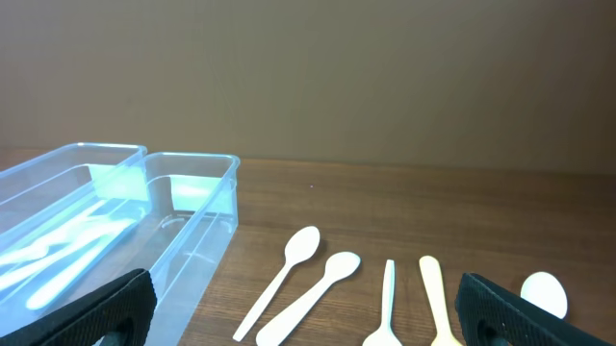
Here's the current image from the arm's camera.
[request] Trimming the picture strip by strip from its top, does the yellow spoon seen at (435, 298) survive longer than the spoons seen at (302, 245)? Return JSON.
[reply] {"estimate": "yes"}
[request] Moving rightward in the image from the spoons seen at (302, 245), is the gripper heading toward or away from the yellow spoon seen at (435, 298)? Return JSON.
[reply] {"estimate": "toward"}
[request] A vertical partition drawn in the image halfway between the yellow spoon seen at (435, 298) and the spoons seen at (302, 245) splits the picture in two. Which part holds the yellow spoon seen at (435, 298): right or left? Return JSON.
[reply] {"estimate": "right"}
